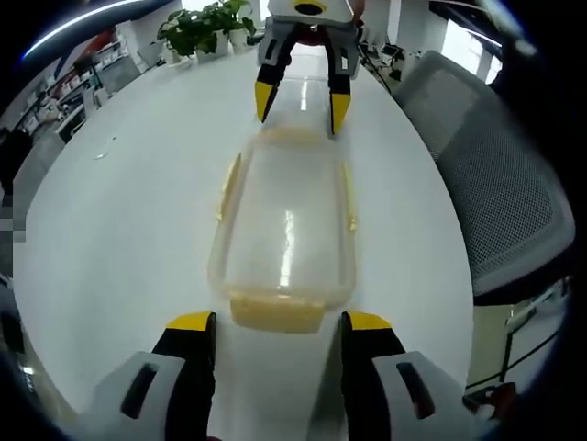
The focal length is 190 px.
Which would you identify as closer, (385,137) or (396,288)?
(396,288)

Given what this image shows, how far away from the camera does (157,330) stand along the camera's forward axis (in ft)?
0.373

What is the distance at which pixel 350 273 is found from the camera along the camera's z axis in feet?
0.458

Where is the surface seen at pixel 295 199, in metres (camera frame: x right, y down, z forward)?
(0.006, -0.020, 0.172)

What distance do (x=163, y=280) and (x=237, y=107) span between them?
0.881ft

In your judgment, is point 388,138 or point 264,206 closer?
point 264,206

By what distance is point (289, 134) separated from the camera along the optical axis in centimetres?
22.2

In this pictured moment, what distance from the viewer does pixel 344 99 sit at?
0.170 meters

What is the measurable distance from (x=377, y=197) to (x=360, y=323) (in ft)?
0.417

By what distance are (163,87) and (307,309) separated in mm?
691

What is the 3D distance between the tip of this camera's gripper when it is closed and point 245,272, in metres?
0.036

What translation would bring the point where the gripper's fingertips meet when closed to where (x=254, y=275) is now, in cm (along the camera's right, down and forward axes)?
(-2.3, -1.1, 1.5)

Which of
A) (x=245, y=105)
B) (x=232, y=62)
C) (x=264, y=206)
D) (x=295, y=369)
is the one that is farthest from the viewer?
(x=232, y=62)

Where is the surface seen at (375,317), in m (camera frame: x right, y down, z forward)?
(0.048, 0.052, 0.089)

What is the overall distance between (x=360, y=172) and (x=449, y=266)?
137 mm

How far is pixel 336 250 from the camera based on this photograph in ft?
0.487

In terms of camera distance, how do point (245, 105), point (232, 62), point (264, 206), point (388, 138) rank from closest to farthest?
point (264, 206) → point (388, 138) → point (245, 105) → point (232, 62)

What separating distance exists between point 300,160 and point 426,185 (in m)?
0.154

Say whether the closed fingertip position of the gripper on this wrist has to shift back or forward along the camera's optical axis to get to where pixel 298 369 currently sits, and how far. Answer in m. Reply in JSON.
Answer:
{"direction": "back", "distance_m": 0.019}

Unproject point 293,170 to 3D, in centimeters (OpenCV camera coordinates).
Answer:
(0.5, -5.2, 19.0)

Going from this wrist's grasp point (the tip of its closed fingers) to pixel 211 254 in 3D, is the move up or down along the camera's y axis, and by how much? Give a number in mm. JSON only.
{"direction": "up", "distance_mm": 25}

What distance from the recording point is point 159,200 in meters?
0.177

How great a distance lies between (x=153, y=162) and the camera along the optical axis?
21.1 centimetres

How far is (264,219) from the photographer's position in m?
0.162

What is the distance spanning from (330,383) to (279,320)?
0.062 meters

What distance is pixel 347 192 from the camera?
6.97 inches

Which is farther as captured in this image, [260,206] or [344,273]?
[260,206]
